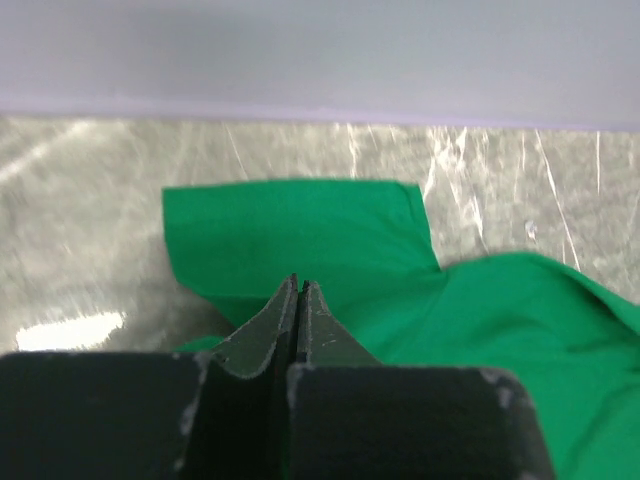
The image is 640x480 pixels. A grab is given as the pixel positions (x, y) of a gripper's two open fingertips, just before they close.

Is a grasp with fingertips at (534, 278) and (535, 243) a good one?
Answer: Yes

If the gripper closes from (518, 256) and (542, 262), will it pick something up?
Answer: No

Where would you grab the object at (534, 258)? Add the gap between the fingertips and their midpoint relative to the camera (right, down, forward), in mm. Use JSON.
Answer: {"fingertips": [[530, 244], [530, 274]], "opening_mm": 25, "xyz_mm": [173, 14, 319]}

